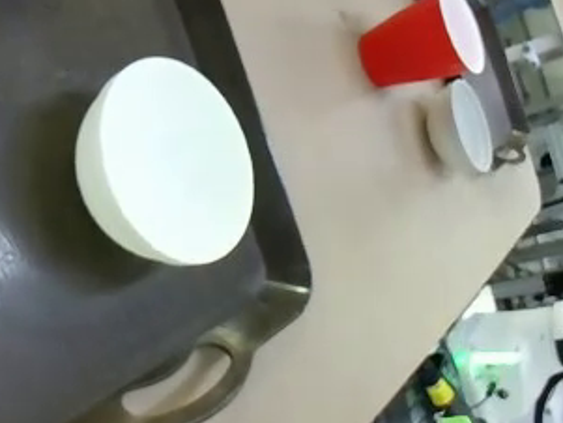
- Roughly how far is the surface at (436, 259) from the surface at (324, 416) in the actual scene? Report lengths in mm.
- approx 315 mm
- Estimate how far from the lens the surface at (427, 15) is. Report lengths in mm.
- 625 mm or so.
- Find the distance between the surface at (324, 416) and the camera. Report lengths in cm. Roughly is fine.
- 54 cm or so.
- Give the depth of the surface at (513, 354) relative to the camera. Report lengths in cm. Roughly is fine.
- Roughly 114 cm from the viewpoint.
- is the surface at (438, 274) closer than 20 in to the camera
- No
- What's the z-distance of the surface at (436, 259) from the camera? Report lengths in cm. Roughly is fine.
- It's 80 cm away.
